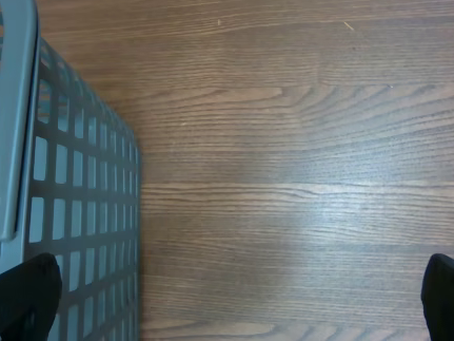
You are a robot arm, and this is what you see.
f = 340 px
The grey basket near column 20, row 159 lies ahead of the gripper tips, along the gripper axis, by 70 millimeters.
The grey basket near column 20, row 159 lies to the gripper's left.
